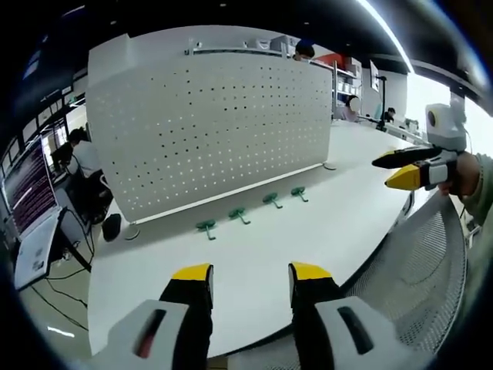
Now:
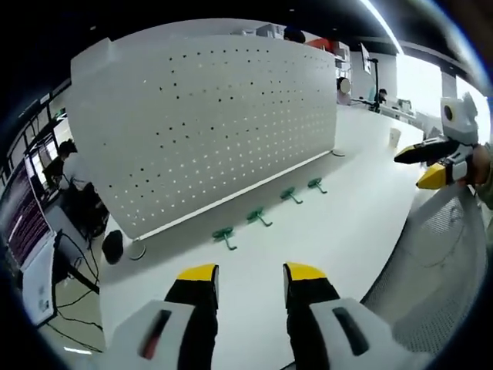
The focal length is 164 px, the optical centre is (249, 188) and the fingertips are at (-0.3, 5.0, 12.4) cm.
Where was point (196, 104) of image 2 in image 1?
[202, 111]
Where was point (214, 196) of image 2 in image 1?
[204, 194]
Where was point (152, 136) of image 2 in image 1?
[156, 136]
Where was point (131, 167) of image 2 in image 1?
[136, 160]
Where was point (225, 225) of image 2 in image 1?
[209, 218]
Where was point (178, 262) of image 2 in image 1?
[164, 245]
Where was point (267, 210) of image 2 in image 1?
[248, 211]
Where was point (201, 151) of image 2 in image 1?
[196, 153]
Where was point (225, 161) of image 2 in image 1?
[216, 164]
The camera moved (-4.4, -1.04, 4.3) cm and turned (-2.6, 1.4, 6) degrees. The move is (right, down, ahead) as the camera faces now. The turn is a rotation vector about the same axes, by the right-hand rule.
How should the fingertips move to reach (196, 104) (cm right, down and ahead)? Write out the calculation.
Match in image 1: (202, 111)
Lens distortion: too large to triangulate
Estimated depth ≈ 25.7 cm
Right of the camera ≈ -9.6 cm
Down from the camera ≈ -15.2 cm
Offset = (right, down, depth) - fingertips = (-9.6, -15.2, 25.7) - (-0.3, 5.0, 12.4) = (-9.3, -20.2, 13.3) cm
Between the fingers? no
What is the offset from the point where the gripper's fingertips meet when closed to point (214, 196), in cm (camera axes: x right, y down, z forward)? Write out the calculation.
Match in image 1: (204, 194)
Lens distortion: small
Corrected for the turn = (204, 194) rotated by (2.6, -1.4, -6) degrees = (200, 191)
Shift in x = 200 - 214 = -14 px
Pixels from centre = 200 - 249 = -49 px
Depth = (focal length · move right - pixels from centre · move ahead) / shift = (164 · (-4.4) - (-49) · 4.3) / (-14) = (-721.6 - (-210.7)) / (-14) = -510.9 / (-14) = 36.5 cm
Right of the camera = (x - centre x) · depth / focal length = (214 - 249) · 36.5 / 164 = -7.8 cm
Down from the camera = (y - centre y) · depth / focal length = (196 - 188) · 36.5 / 164 = 1.8 cm
Offset = (right, down, depth) - fingertips = (-7.8, 1.8, 36.5) - (-0.3, 5.0, 12.4) = (-7.5, -3.2, 24.1) cm
Between the fingers? no
